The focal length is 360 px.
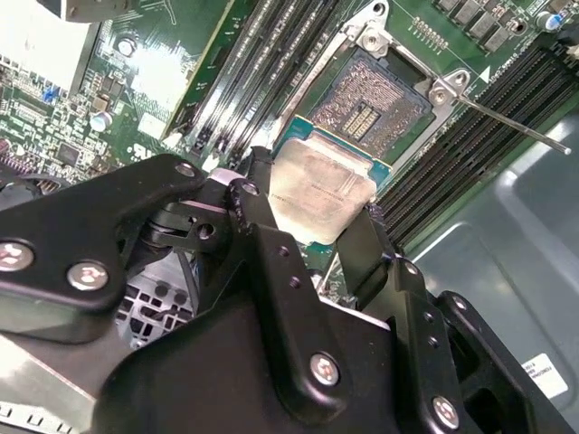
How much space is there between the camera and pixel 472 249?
0.21 meters

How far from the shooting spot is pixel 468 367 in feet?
0.32

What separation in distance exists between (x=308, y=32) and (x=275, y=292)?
5.71 inches

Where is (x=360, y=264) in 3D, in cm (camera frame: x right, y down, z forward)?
(2.7, 1.8, 13.4)

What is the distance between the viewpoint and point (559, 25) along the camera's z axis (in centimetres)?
16.6

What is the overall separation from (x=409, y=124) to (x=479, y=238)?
3.10 inches

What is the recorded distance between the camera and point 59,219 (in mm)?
66

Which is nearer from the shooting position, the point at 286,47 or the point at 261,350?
the point at 261,350

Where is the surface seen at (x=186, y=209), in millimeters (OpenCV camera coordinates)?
(-28, -2, 100)

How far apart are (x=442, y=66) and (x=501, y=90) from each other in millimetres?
35

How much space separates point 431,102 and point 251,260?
150mm

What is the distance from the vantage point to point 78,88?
0.19m

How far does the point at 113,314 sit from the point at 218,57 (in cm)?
13.7

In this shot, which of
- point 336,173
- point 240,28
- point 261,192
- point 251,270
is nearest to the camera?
point 251,270

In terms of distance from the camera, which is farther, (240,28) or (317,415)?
(240,28)

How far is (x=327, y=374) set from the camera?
0.198 feet

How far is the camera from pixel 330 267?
0.26 metres

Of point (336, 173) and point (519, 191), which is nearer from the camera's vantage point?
point (336, 173)

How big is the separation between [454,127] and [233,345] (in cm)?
18.3

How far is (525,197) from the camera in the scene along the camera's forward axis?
197 mm

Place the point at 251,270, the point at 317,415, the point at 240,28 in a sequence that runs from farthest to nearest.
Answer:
the point at 240,28 > the point at 251,270 > the point at 317,415

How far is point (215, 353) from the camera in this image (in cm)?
6.2

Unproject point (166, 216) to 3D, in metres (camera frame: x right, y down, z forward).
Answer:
(-0.033, 0.000, 0.098)
